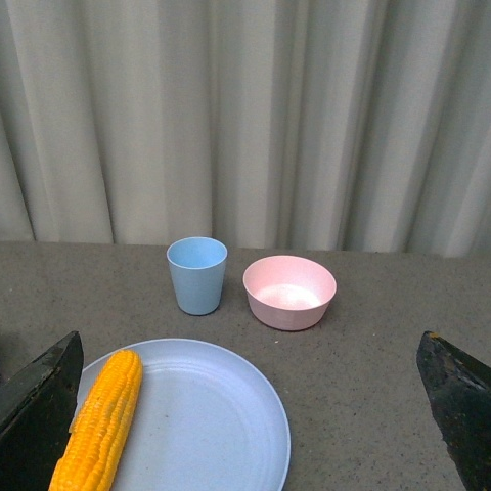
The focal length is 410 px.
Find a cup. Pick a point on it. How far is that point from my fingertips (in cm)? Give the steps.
Where the fingertips would meet: pixel (241, 341), depth ≈ 10.0 cm
Cup: pixel (195, 258), depth ≈ 56.0 cm
Forward = object depth - fingertip depth = 56.0 - 10.0 = 46.0 cm
Right of the fingertips ≈ -2.6 cm
Down from the fingertips ≈ -1.2 cm
Straight-line distance = √(forward² + right² + down²) = √(46.0² + (-2.6)² + (-1.2)²) = 46.1 cm
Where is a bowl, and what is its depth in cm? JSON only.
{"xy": [292, 291], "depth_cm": 57.5}
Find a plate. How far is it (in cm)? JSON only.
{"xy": [210, 427], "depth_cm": 38.8}
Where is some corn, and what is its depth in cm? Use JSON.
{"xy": [87, 465], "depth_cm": 30.5}
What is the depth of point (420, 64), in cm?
54.1
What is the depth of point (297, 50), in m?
0.558
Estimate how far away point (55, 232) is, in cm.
71.4
